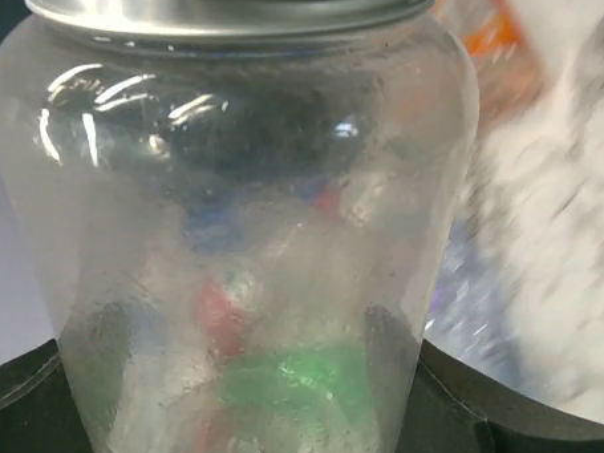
distance from camera to point column 8, row 19: 358 mm
more distant: point column 469, row 238 or point column 552, row 350: Point column 469, row 238
distance to point column 579, row 222 minus distance to point column 486, row 385: 276 mm
point column 515, row 443 depth value: 61 mm
Euclidean distance point column 579, row 222 to point column 584, row 125: 79 mm
point column 584, row 125 distance from lens: 397 mm
distance from point column 515, row 443 to point column 8, row 19: 413 mm
